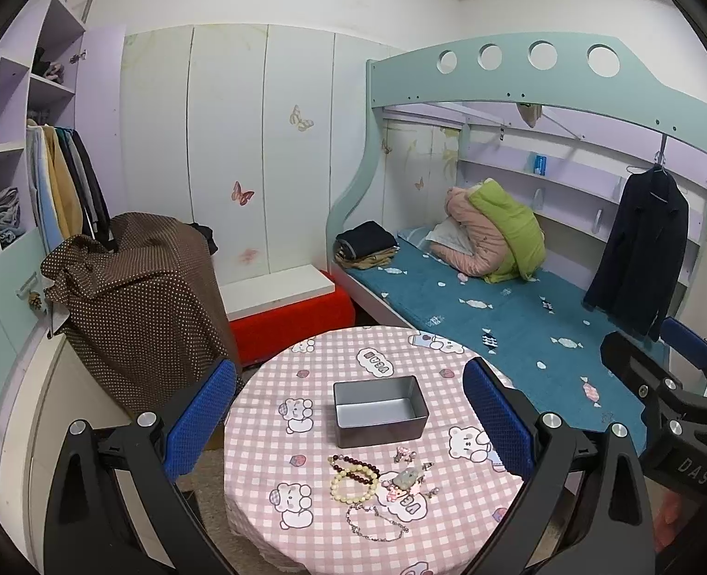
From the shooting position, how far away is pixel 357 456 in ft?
1.31

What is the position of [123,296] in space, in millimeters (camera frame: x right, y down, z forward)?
(-628, 30, 590)

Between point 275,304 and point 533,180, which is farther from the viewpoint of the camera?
point 533,180

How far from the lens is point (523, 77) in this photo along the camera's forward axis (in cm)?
65.2

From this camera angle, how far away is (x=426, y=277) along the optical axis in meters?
1.52

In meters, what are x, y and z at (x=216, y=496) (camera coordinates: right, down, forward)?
(-0.525, 0.817, 0.782)

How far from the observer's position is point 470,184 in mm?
2024

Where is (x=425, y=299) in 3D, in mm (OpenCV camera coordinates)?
(343, 56, 1334)

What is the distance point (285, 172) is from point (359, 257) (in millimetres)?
625

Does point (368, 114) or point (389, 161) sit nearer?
point (368, 114)

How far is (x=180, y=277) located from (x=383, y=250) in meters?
1.18

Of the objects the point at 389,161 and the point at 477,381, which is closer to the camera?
the point at 477,381

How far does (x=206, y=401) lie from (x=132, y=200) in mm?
1469

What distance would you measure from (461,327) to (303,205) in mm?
1063

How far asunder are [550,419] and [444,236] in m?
1.72

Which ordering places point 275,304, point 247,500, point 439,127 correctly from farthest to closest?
1. point 439,127
2. point 275,304
3. point 247,500

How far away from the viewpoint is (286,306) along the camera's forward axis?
1.40 meters

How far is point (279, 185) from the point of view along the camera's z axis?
1436mm

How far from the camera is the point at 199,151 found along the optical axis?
1131mm

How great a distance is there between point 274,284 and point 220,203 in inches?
20.84

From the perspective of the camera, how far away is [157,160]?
1028 mm

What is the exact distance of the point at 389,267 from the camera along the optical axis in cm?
162.7

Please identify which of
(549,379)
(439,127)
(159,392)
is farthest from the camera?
(439,127)
